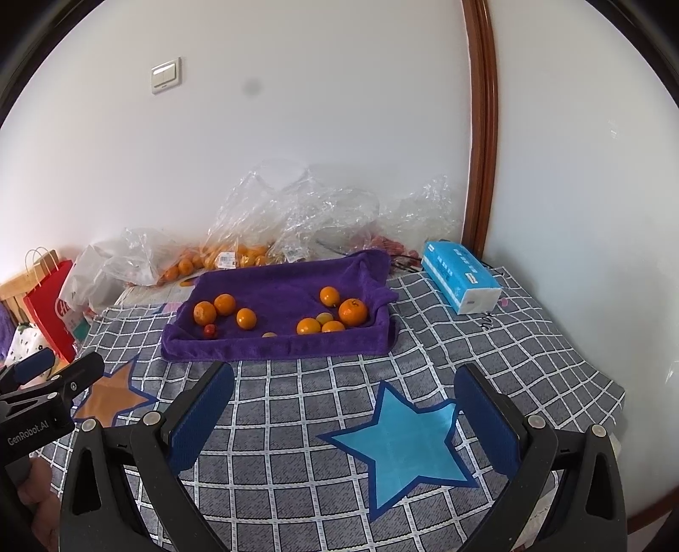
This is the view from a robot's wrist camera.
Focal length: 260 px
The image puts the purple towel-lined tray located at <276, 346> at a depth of 33.6 cm.
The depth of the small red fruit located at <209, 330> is 36.3 cm.
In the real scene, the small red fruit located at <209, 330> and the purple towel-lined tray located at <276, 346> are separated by 12.2 cm, point to point.
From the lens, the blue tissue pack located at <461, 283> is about 38.9 cm away.
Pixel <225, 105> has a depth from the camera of 44.9 cm.
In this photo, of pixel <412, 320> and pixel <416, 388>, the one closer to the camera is pixel <416, 388>.
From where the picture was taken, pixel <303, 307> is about 43.5 cm away.
